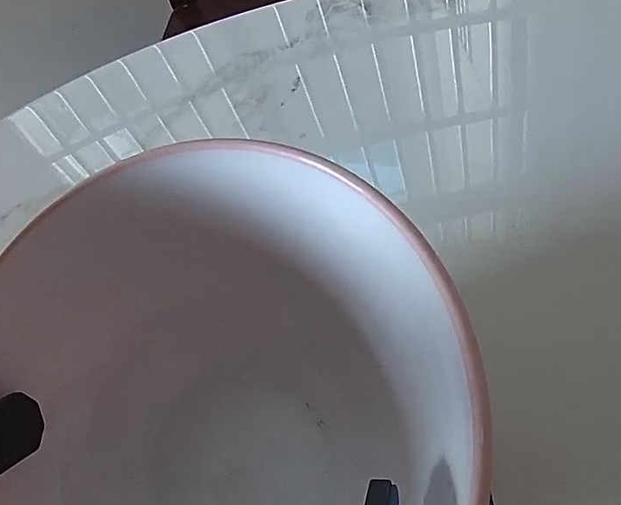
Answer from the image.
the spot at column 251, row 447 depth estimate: 158 mm.
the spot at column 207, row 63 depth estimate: 325 mm.
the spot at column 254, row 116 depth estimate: 281 mm.
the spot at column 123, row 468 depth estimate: 160 mm.
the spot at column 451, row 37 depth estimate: 275 mm.
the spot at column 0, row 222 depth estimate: 318 mm.
